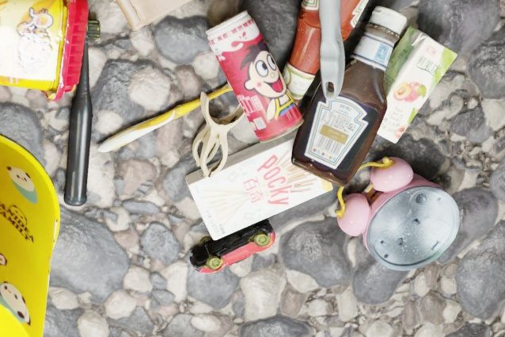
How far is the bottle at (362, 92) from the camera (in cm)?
79.2
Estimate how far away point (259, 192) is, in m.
0.838
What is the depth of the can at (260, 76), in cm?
76.6
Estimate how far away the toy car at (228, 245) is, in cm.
86.5
